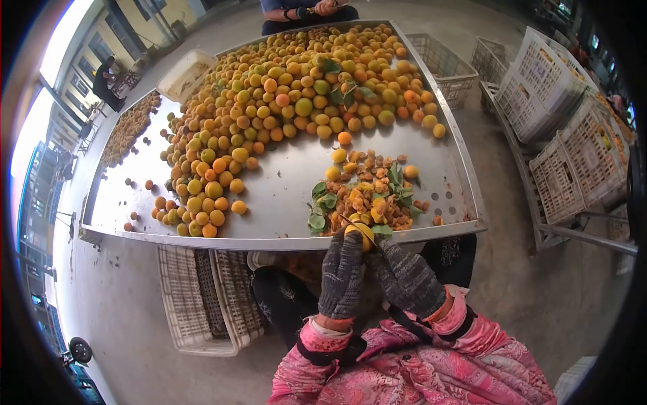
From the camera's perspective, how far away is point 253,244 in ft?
1.372

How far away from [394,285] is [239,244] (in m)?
0.341

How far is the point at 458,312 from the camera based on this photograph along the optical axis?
213 mm

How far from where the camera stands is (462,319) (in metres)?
0.210

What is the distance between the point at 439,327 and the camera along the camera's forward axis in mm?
217

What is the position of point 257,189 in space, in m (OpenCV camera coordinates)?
(-0.189, -0.008, 0.534)

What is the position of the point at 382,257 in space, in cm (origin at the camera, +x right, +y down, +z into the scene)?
(7.1, 8.6, 25.7)

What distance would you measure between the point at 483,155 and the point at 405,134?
2.104 feet

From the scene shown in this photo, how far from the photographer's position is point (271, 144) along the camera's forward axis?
0.575 m

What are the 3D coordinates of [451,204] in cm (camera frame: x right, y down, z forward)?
(30.0, 2.8, 43.8)

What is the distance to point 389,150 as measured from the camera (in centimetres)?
53.7

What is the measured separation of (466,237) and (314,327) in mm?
403

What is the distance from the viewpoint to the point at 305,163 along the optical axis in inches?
21.20

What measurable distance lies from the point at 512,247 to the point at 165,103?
201.0cm

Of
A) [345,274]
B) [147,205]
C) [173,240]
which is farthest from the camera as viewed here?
[147,205]

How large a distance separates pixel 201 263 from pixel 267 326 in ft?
1.451

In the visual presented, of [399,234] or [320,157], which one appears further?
[320,157]

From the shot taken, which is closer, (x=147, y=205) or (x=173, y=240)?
(x=173, y=240)

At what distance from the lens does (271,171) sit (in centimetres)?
54.7

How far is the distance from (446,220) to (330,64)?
1.688 feet

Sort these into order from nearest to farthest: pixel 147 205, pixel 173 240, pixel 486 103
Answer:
pixel 173 240 < pixel 147 205 < pixel 486 103

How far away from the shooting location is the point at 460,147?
0.428m

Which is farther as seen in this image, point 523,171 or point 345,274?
point 523,171
